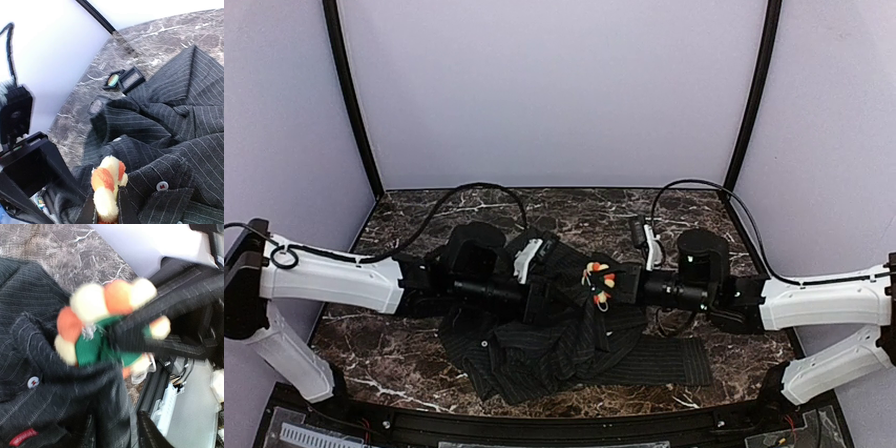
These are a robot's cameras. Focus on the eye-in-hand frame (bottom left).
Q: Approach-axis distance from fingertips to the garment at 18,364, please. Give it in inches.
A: ~2.3 in
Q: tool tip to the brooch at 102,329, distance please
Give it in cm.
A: ~6.0 cm
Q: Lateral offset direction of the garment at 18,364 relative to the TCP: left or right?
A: Left
